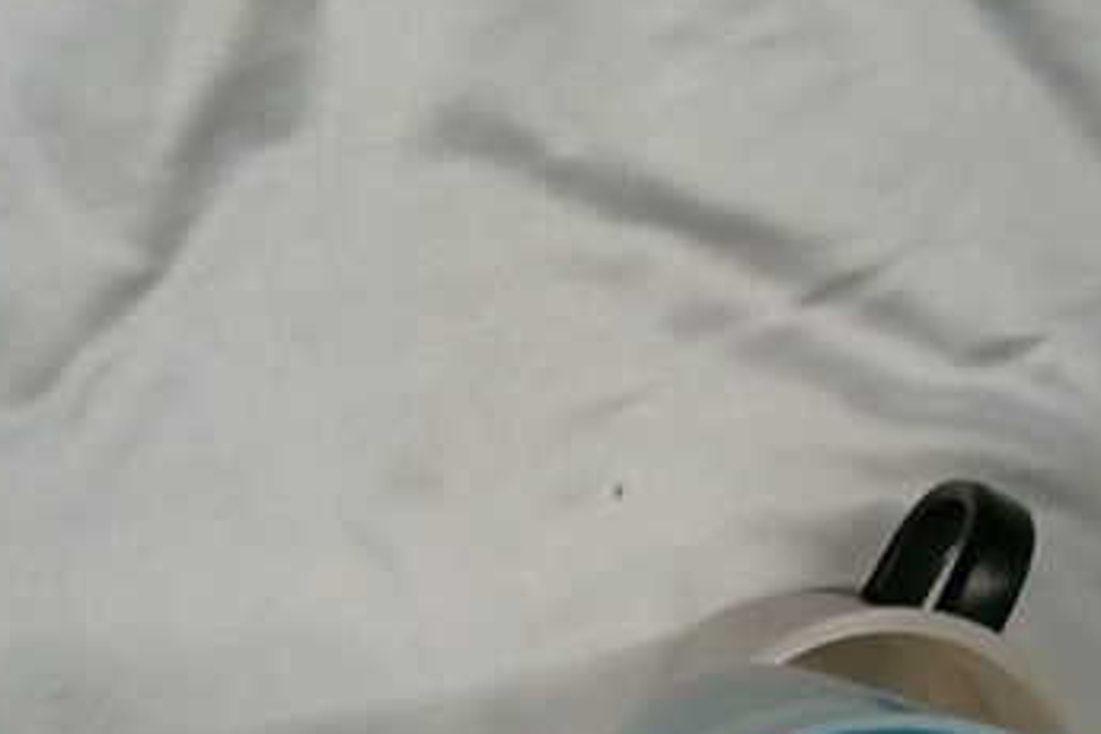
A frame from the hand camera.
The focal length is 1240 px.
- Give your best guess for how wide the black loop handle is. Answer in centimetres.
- 3.0 cm.
